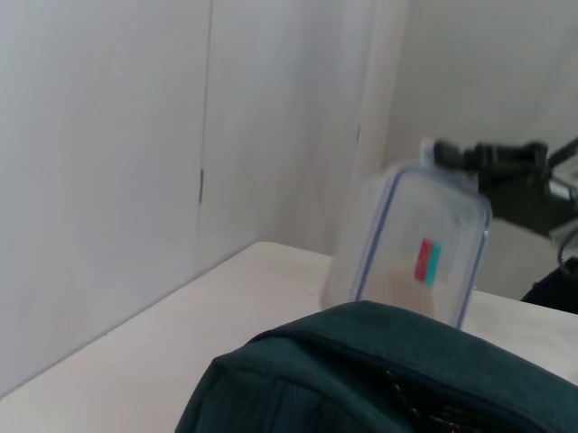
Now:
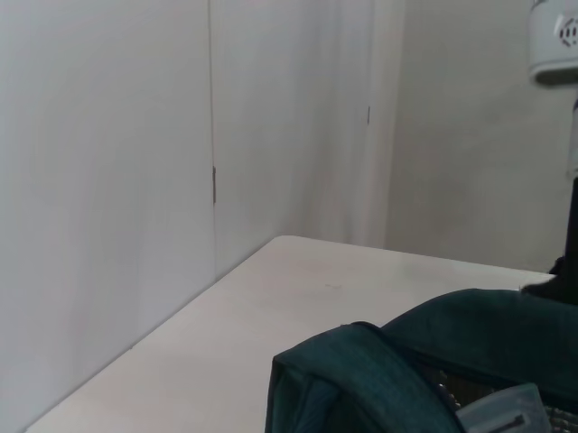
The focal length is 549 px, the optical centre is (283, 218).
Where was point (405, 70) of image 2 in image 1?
[397, 93]
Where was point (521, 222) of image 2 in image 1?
[498, 249]
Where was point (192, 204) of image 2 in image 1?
[177, 204]
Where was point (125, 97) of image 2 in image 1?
[120, 99]
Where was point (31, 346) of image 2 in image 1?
[10, 325]
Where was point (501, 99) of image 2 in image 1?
[487, 129]
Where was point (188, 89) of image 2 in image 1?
[181, 95]
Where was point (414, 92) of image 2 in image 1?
[405, 114]
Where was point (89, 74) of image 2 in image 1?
[89, 75]
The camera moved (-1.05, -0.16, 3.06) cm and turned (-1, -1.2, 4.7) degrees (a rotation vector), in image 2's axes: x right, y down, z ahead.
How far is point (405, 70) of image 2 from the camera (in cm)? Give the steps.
Same point in image 1: (397, 93)
Lens distortion: small
With the camera's turn undone = (397, 93) rotated by (1, 1.2, -4.7) degrees = (398, 73)
Shift in x = 398 - 405 = -7 px, too small to triangulate
Depth by eye: about 161.2 cm
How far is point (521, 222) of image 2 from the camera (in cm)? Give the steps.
Same point in image 1: (498, 249)
Lens distortion: small
With the camera's turn undone = (498, 249) rotated by (1, 1.2, -4.7) degrees = (513, 221)
Shift in x = 513 - 521 = -8 px, too small to triangulate
Depth by eye: about 158.7 cm
